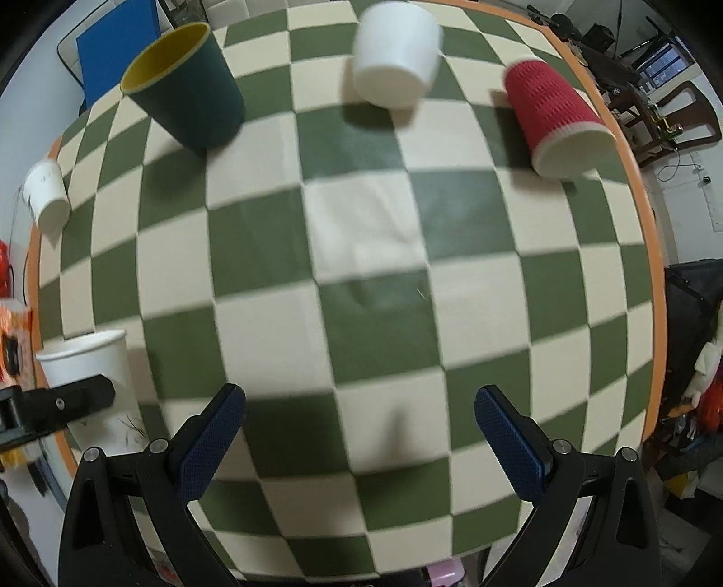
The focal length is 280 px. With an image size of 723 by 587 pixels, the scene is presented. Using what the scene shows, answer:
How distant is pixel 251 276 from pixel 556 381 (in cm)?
26.2

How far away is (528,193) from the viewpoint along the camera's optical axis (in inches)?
7.38

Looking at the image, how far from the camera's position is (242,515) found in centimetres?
18.7

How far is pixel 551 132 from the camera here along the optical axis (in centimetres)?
13.5

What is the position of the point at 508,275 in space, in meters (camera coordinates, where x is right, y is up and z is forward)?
(0.112, 0.024, 0.188)

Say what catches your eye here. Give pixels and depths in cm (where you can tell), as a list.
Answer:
- small white paper cup (45, 194)
- upside-down white cup (396, 54)
- upside-down red ribbed cup (556, 118): 12.6 cm

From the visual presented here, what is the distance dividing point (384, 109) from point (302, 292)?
0.160m

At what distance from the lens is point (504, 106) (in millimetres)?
186

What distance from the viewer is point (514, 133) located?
18.6 centimetres

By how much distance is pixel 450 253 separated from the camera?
0.187 meters

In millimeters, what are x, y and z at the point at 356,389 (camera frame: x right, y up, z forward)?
(-1, -57, 187)

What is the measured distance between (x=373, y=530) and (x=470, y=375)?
16.4 cm

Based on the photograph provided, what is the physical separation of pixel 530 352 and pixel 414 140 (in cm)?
18.9

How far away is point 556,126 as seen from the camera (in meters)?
0.129

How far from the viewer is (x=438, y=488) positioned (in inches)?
7.49
